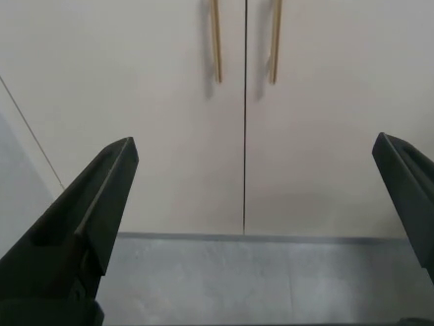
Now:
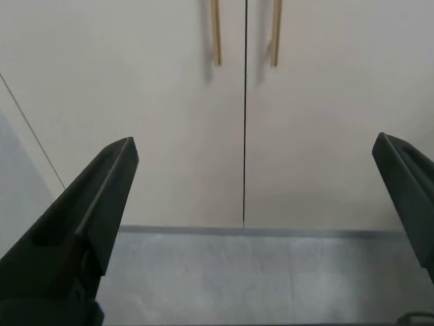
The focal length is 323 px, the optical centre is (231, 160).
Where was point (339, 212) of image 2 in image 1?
[337, 219]
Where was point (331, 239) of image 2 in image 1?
[330, 246]
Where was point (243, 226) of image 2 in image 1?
[243, 231]
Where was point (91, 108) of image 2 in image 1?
[94, 121]
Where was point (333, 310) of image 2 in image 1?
[331, 316]
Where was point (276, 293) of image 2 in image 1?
[275, 298]
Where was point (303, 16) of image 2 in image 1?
[301, 34]
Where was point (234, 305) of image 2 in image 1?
[235, 311]
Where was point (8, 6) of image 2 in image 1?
[15, 25]
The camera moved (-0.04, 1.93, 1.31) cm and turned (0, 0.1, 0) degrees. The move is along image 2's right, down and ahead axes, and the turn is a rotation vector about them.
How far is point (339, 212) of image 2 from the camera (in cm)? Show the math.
In image 1: (337, 219)
Lens distortion: small
With the camera's turn undone = (337, 219) rotated by (0, -0.1, 0) degrees = (336, 219)
Shift in y = 219 − 212 = 7 px, too small to triangulate
Depth ≈ 73.1 cm
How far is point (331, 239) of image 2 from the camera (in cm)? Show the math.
In image 1: (330, 246)
Lens distortion: small
With the camera's turn undone = (330, 246) rotated by (0, -0.1, 0) degrees = (329, 246)
Shift in y = 246 − 239 = 7 px, too small to triangulate
Depth ≈ 85.3 cm
